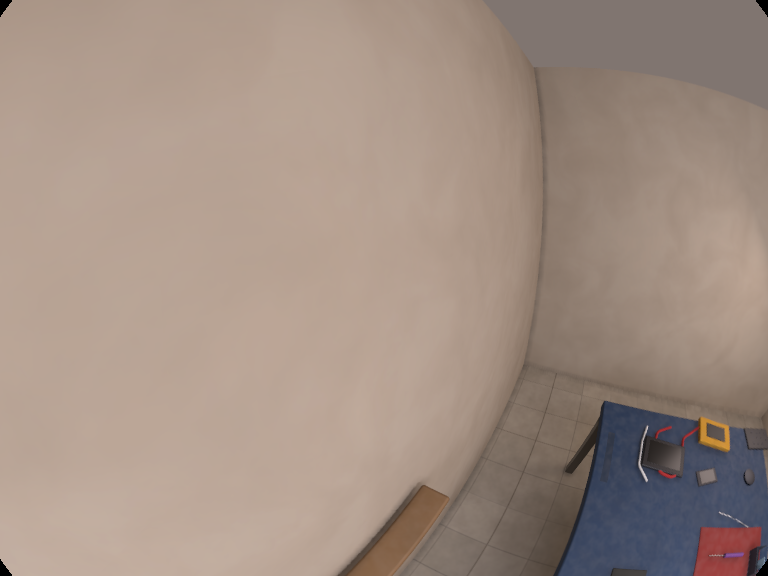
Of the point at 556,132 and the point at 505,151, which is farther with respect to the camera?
the point at 556,132

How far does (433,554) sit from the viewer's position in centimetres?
116.6

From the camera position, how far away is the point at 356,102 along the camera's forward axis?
296 mm

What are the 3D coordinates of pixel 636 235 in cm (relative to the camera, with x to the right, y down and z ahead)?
(175.0, -36.4, 138.9)

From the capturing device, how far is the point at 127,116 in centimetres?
11.9

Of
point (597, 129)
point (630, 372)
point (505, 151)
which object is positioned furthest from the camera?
point (630, 372)

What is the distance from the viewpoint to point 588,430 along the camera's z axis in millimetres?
1657

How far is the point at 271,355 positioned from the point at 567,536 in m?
2.098

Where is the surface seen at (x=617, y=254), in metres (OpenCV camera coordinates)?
(1.675, -0.240, 1.540)

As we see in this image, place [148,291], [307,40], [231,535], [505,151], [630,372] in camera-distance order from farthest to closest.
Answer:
[630,372] > [505,151] > [231,535] > [307,40] > [148,291]

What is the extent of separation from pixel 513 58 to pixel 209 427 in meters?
1.516

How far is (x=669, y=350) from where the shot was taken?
1442mm

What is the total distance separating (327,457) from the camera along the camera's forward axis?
1.233 feet

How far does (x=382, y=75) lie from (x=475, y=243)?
47.7 cm

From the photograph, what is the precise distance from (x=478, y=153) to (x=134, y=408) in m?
0.781

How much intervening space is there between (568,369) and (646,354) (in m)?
0.776

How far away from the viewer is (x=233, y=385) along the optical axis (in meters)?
0.242

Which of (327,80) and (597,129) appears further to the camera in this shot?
(597,129)

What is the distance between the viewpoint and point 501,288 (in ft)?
3.315

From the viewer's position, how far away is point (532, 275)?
1.733 m

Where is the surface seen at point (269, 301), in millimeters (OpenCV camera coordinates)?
(-113, 13, 264)

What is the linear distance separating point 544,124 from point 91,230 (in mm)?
2160

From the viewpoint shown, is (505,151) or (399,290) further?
(505,151)
